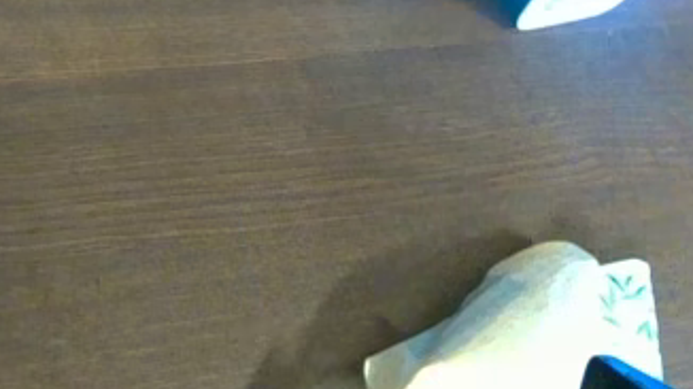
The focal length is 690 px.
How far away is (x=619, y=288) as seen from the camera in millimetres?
432

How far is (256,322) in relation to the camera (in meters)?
0.381

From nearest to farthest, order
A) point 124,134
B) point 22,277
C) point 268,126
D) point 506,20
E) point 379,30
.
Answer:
point 22,277 → point 124,134 → point 268,126 → point 379,30 → point 506,20

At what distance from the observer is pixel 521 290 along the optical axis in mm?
397

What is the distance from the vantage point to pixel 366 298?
40.5 cm

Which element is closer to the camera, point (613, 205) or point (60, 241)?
point (60, 241)

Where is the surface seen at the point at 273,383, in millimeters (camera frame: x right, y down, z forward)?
(-41, 101, 375)

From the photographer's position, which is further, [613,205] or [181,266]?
[613,205]

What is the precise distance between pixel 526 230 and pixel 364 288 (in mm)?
114

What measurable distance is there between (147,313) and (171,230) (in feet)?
0.155

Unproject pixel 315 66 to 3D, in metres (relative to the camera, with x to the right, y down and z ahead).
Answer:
(-0.021, -0.081, 0.434)

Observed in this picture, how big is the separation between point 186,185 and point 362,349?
0.443ft

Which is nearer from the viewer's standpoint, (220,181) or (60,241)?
(60,241)

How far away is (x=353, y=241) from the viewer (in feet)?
1.349

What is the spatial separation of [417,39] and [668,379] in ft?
0.845

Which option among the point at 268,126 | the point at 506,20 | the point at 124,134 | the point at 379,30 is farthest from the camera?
the point at 506,20

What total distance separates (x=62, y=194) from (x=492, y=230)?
10.11 inches

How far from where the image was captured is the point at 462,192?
17.44 inches

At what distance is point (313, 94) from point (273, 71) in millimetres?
29

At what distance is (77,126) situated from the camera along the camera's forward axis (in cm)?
37.6

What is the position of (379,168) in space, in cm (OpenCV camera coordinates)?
(1.8, -1.6, 43.0)

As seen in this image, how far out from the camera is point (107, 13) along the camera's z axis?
0.400 m

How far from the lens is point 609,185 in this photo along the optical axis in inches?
18.85
